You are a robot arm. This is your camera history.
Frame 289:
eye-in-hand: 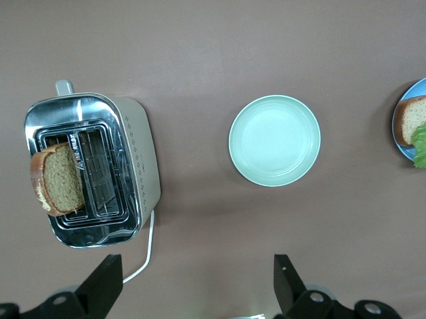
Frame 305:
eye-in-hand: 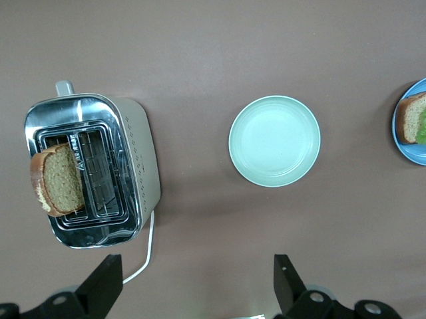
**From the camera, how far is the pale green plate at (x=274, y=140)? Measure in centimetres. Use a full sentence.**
In this image, the depth of the pale green plate at (x=274, y=140) is roughly 57.2 cm.

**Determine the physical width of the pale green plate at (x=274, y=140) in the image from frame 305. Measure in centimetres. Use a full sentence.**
For the pale green plate at (x=274, y=140) in the image from frame 305, the width is 19.9 cm.

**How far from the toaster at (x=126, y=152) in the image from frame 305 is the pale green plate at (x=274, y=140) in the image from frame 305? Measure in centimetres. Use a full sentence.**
The direct distance between the pale green plate at (x=274, y=140) in the image from frame 305 and the toaster at (x=126, y=152) in the image from frame 305 works out to 32.0 cm.

